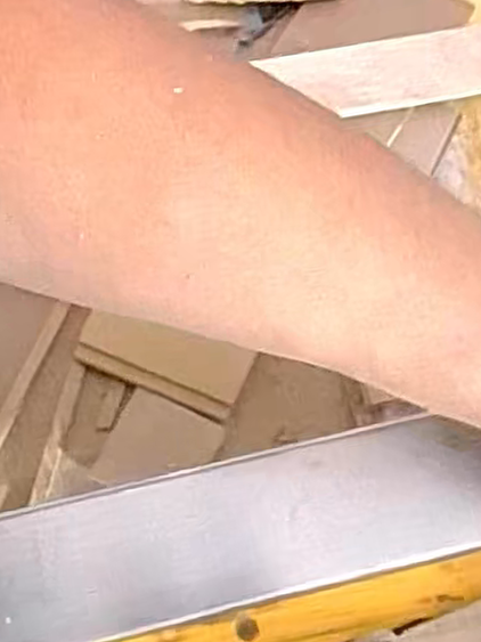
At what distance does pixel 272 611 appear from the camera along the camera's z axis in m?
0.298

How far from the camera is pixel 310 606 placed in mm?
300

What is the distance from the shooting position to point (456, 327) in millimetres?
231

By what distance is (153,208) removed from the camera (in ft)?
0.637

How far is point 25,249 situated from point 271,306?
0.066m

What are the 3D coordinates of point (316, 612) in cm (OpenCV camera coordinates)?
(2.8, 11.0, 29.9)

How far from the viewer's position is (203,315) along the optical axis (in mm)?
220

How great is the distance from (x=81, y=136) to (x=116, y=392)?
437 mm

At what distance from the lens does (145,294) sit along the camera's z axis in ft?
0.713

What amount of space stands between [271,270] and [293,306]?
0.50 inches

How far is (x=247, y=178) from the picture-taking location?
20.2cm

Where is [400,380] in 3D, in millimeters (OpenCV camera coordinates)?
(48, 18, 244)

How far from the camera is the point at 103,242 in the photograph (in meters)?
0.200

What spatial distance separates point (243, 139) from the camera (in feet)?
0.664

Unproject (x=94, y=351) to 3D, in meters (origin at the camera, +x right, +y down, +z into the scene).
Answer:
(-0.110, 0.024, 0.601)
